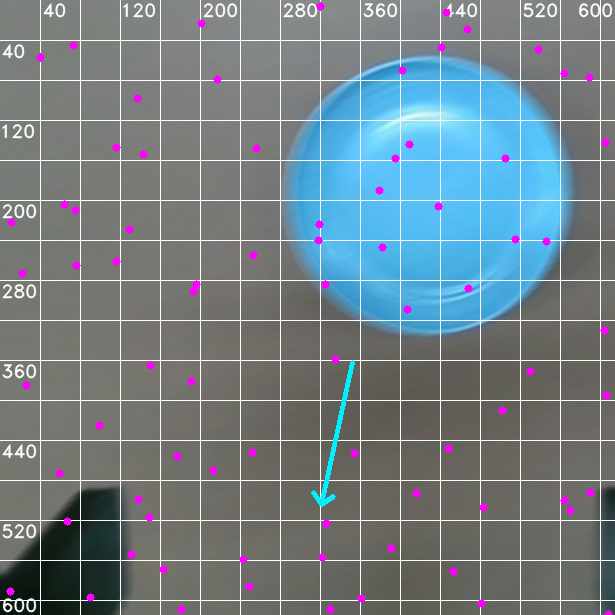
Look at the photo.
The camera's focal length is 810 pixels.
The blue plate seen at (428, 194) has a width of 20 cm.
